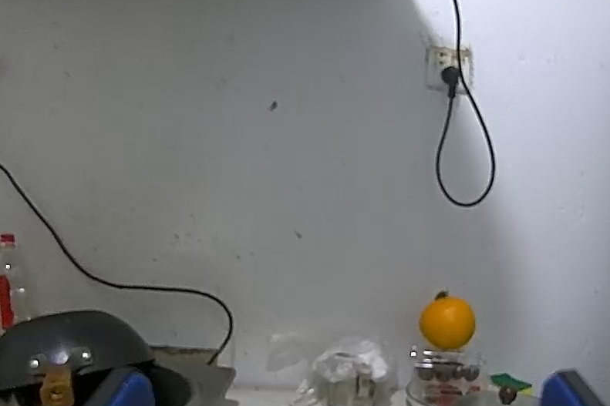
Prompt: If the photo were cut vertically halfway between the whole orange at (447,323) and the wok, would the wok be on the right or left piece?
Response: left

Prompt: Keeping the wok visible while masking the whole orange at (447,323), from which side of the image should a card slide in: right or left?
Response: right

